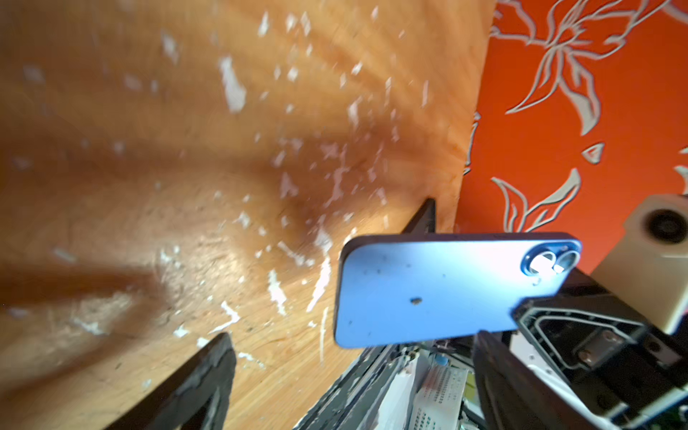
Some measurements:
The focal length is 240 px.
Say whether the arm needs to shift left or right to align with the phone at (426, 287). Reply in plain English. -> To line up with the phone at (426, 287), the gripper must shift right.
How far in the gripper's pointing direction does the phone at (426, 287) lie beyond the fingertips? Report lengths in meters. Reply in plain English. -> Along the gripper's pointing direction, the phone at (426, 287) lies ahead of the fingertips by 0.036 m.
